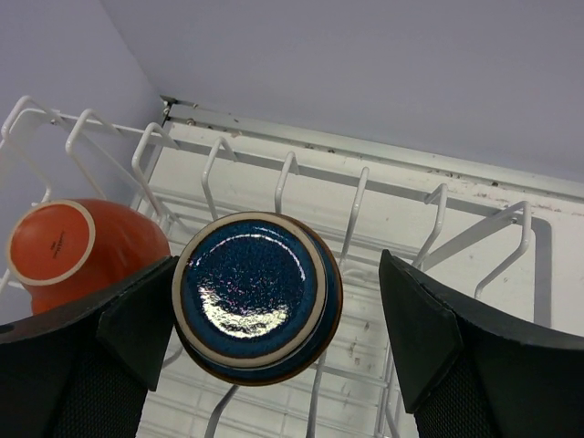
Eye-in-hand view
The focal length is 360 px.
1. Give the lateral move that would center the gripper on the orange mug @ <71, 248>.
Left by 3.4 inches
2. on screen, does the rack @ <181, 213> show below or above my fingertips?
Above
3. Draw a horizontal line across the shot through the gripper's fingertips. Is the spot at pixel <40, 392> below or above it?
Below
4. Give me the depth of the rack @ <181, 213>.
17.4 inches
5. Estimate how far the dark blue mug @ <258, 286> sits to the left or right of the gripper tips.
Left by 0.2 inches
